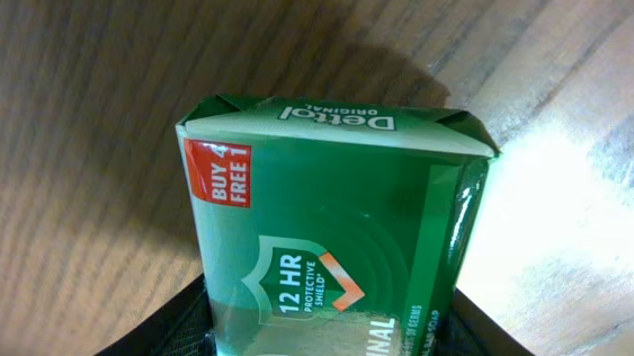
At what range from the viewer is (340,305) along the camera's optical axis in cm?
6.9

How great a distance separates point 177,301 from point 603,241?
103mm

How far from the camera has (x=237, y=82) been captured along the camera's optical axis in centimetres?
8.2

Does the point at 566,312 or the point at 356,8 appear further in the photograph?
the point at 566,312

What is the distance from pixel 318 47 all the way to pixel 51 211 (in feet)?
0.29

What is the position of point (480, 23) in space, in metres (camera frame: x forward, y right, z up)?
(0.072, 0.033, 0.031)

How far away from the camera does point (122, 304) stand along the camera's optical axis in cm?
12.0

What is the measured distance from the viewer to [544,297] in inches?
4.04

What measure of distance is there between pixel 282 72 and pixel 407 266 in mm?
48

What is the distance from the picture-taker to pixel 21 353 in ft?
0.45

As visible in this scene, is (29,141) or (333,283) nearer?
(333,283)

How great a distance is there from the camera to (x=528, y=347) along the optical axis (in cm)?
11.2

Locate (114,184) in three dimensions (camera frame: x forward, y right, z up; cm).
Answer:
(9.8, -5.4, -0.2)

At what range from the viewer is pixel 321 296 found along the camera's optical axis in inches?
2.71

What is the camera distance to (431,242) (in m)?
0.06

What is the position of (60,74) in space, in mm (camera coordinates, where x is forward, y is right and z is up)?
(85, -61, 24)

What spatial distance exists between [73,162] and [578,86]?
0.402 feet

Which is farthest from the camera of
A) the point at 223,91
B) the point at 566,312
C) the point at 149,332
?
the point at 566,312

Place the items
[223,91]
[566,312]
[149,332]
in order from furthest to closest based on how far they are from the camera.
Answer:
[566,312] → [223,91] → [149,332]

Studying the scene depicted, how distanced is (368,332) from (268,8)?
0.07 meters

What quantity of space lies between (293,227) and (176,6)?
0.05 meters

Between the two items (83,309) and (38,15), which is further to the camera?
(83,309)

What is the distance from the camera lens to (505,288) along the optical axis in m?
0.10
